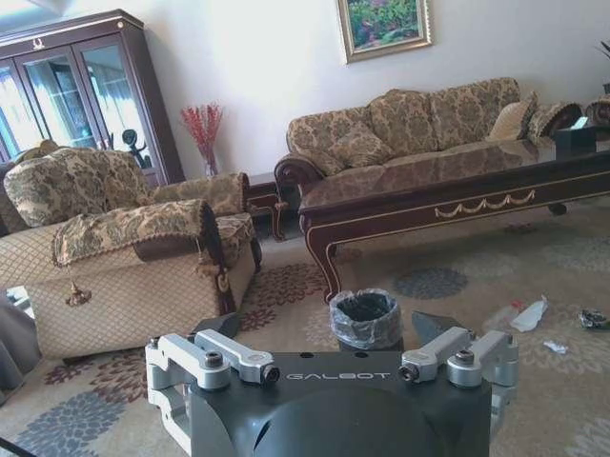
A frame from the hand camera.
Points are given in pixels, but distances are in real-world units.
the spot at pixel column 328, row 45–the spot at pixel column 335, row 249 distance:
2.12m.
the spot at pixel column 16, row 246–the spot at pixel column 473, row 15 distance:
3.84m.
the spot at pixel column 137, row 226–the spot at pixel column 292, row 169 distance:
1.60m.
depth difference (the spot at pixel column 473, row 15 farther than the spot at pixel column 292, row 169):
0.49m.
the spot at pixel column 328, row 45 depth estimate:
3.48m.
